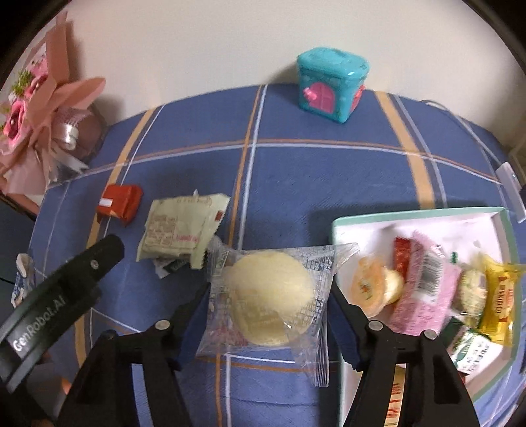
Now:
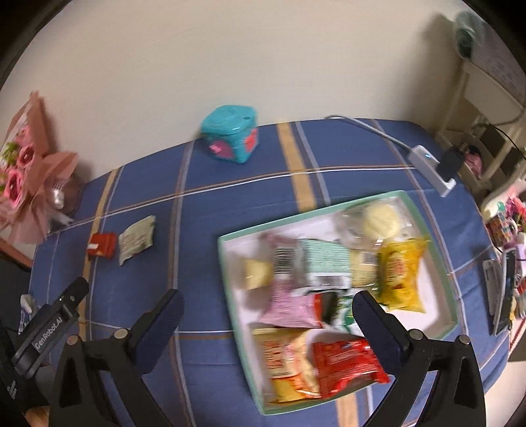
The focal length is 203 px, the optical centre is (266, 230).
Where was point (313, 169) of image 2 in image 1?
[427, 155]
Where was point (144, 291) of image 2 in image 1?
[178, 284]
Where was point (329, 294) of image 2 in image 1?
[448, 322]
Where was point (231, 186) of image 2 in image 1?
[332, 148]
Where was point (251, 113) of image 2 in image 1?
[366, 63]
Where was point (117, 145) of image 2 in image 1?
[161, 78]
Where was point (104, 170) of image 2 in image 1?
[137, 109]
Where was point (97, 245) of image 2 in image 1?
[111, 202]
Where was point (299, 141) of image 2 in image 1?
[404, 117]
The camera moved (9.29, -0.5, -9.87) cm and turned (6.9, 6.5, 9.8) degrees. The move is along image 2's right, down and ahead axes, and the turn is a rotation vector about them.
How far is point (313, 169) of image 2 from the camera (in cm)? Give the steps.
In image 1: (427, 155)
Lens distortion: too large to triangulate
Estimated depth ≈ 32.8 cm
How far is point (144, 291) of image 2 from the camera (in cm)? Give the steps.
In image 1: (178, 284)
Lens distortion: too large to triangulate
Estimated depth ≈ 26.0 cm
